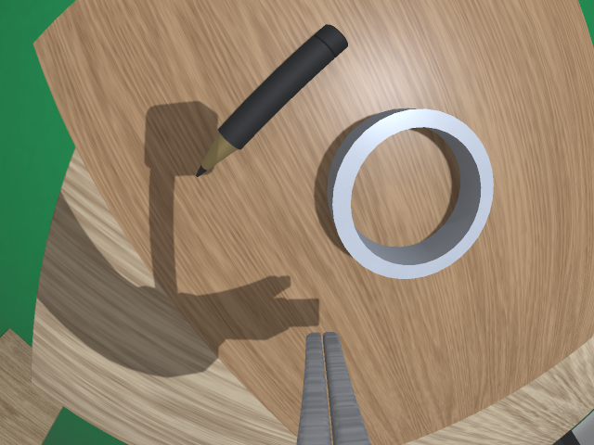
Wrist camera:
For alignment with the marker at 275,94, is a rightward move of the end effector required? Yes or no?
no
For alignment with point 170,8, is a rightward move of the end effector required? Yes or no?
no
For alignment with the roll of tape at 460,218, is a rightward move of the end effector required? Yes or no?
yes
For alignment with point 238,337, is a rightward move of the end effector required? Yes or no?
no
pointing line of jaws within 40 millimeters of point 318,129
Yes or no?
no
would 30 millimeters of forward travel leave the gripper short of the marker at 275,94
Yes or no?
yes
